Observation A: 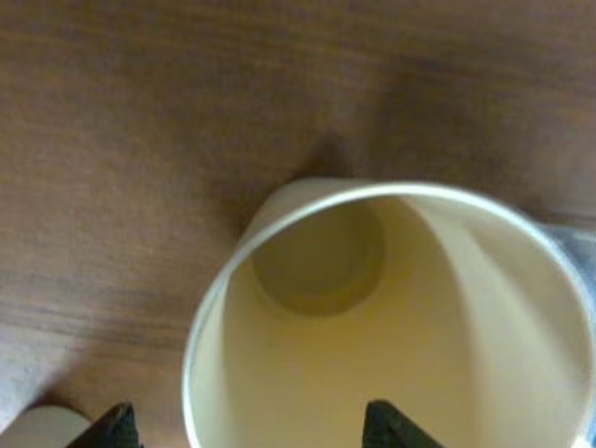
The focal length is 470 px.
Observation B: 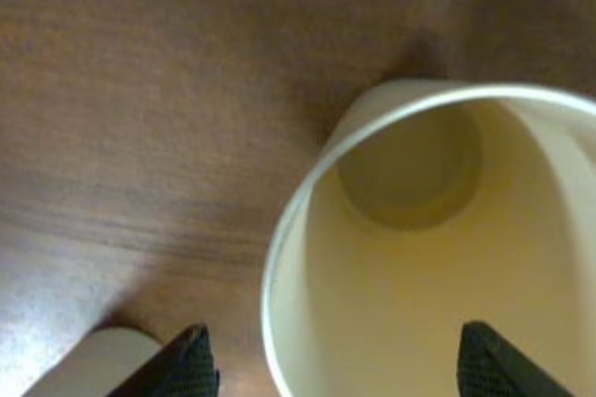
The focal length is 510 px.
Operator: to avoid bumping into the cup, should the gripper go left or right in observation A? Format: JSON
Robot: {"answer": "left"}
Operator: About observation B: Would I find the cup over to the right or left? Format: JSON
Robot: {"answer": "right"}
